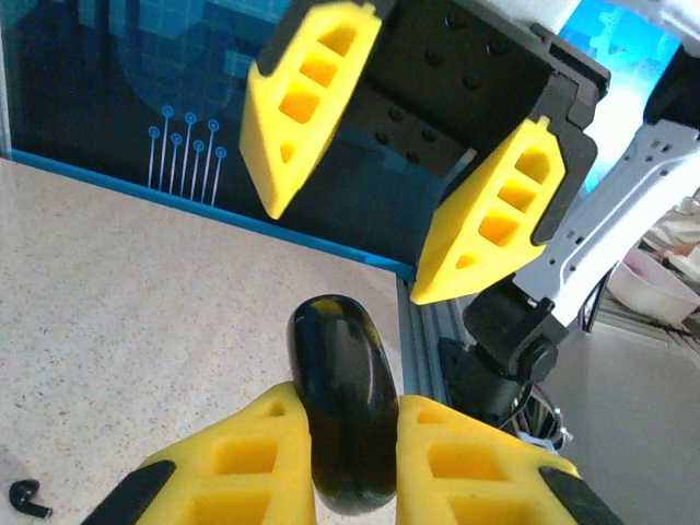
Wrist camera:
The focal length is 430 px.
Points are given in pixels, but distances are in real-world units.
Based on this photo, what's the distance between the spot at pixel (x=383, y=119) and the spot at pixel (x=207, y=249)?
=> 46.8 cm
I'd like the distance from the camera to the spot at pixel (x=327, y=119).
=> 12.0 cm
If I'm looking through this camera, how far away is the spot at pixel (x=127, y=167)?
=> 70.9 cm
When you look at this picture and think about how far things are from the camera, which would you say is nearer, the spot at pixel (x=207, y=249) or the spot at pixel (x=383, y=119)?
=> The spot at pixel (x=383, y=119)
In terms of distance from the camera, does the spot at pixel (x=547, y=103) exceed the spot at pixel (x=595, y=135)? Yes or no?
=> No
Estimate the camera's range to the spot at pixel (x=129, y=67).
=> 63.6 cm
Find the distance between the spot at pixel (x=547, y=103) and the spot at pixel (x=127, y=167).
=> 73.2 cm
